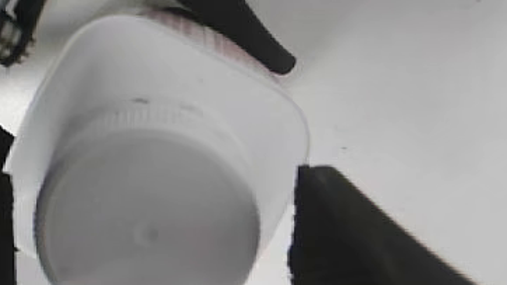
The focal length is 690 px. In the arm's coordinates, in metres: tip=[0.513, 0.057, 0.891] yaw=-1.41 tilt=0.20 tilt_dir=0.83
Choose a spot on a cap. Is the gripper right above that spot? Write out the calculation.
Cap: pixel (143, 236)
Going straight down, the gripper lands at: (154, 220)
Gap right in the image ≈ -0.001 m
Gap up in the image ≈ -0.003 m
Image right, in the arm's axes = (cos(yaw), sin(yaw)) = (cos(-1.41), sin(-1.41)) = (0.160, -0.987)
Image up, in the arm's axes = (-sin(yaw), cos(yaw)) = (0.987, 0.160)
Move = gap right · image right + gap up · image up = -0.001 · (0.160, -0.987) + (-0.003) · (0.987, 0.160) = (-0.003, 0.001) m
Target = tip + move = (0.513, 0.057) + (-0.003, 0.001) = (0.510, 0.058) m
Length of the move = √((-0.003)² + 0.001²) = 0.003 m
Lined up (within 0.02 m)? 0.003 < 0.02, so yes
